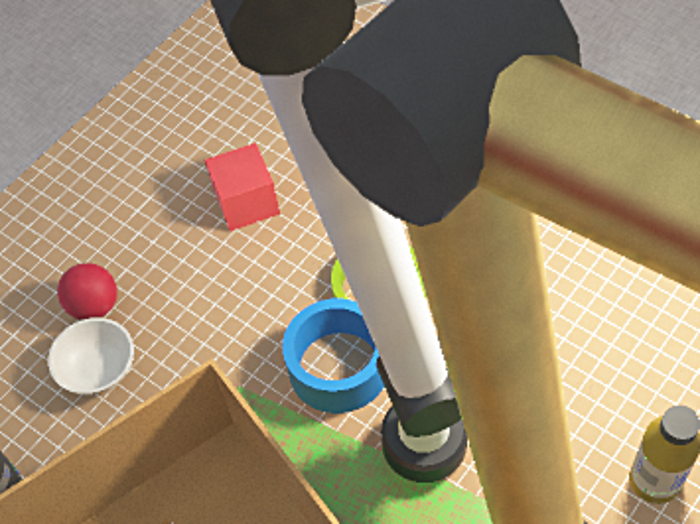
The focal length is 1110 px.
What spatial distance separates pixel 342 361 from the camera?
106.1 centimetres

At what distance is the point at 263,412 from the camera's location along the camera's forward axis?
3.402 ft

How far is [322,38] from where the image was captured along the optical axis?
50.8 centimetres

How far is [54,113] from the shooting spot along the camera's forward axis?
2.473 metres

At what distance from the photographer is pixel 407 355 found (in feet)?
2.639

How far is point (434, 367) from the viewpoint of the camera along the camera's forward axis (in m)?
0.842

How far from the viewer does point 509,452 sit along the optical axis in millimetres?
569

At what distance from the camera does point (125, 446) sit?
3.083 ft

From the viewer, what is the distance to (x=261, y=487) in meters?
0.993
